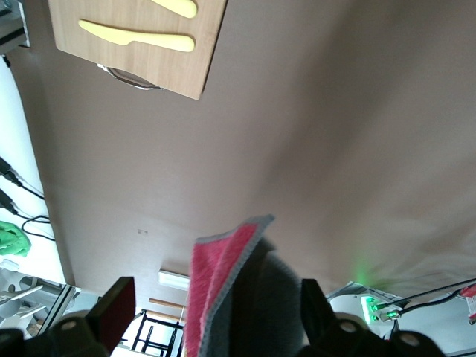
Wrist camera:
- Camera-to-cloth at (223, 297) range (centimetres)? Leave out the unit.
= 13.6
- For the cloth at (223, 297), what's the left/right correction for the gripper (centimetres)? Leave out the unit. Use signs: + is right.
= 0.3
